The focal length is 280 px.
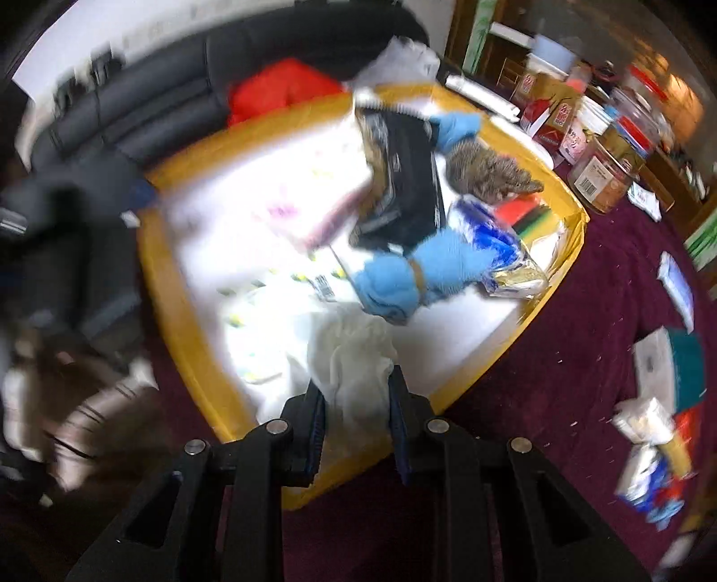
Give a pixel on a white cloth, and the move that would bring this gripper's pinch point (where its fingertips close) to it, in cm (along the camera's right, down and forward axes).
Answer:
(353,358), offset (-0.2, -1.4, -2.1)

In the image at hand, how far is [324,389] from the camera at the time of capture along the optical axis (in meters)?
0.10

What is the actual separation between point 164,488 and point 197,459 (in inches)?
0.57

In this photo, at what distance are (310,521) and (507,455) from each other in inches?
4.73

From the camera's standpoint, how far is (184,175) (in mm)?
168

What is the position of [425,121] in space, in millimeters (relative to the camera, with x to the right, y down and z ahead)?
(55, -147, 185)

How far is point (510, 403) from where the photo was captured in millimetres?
153

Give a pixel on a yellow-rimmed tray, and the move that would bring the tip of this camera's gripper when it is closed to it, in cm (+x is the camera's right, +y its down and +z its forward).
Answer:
(179, 313), offset (-10.0, -3.0, 0.1)

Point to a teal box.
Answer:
(672, 366)

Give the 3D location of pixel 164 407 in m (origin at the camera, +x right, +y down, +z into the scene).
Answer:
(-0.121, 0.067, 0.133)

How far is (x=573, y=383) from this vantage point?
158 mm

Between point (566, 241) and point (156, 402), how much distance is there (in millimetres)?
336

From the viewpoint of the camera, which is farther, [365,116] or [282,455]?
[365,116]

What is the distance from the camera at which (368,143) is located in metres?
0.19

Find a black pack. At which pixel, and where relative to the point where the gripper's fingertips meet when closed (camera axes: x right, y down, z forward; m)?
[403,178], offset (0.030, -0.120, 0.044)

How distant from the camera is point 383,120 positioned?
0.597ft

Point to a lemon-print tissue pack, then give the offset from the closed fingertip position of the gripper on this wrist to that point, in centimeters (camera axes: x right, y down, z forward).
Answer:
(268, 313), offset (-4.5, -3.0, 0.3)

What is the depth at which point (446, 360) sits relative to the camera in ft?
0.52

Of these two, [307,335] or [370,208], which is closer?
[307,335]

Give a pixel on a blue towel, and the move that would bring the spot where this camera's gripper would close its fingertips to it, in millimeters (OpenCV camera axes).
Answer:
(403, 278), offset (24, -49, 19)

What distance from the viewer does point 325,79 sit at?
24.64 inches

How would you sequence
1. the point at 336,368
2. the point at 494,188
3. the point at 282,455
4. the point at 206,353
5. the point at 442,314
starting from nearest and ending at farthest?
the point at 282,455
the point at 336,368
the point at 206,353
the point at 442,314
the point at 494,188

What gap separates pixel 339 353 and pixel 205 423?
99mm
